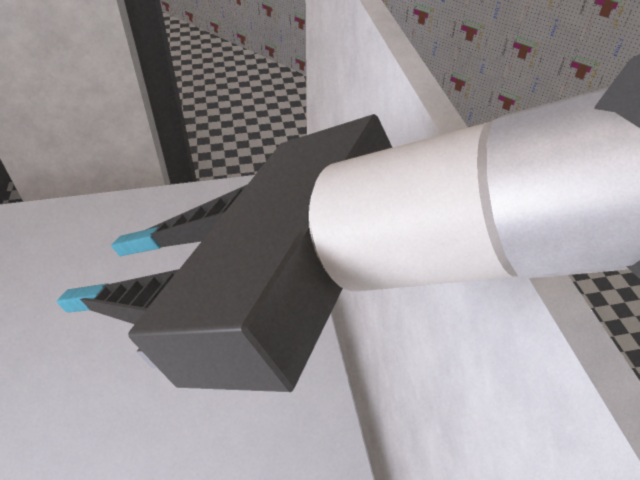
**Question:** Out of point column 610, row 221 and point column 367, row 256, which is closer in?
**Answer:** point column 610, row 221

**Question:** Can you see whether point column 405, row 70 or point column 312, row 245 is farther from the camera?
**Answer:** point column 405, row 70

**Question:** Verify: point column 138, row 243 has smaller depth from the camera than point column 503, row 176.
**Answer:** no

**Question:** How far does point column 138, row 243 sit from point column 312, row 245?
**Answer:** 15.0 centimetres

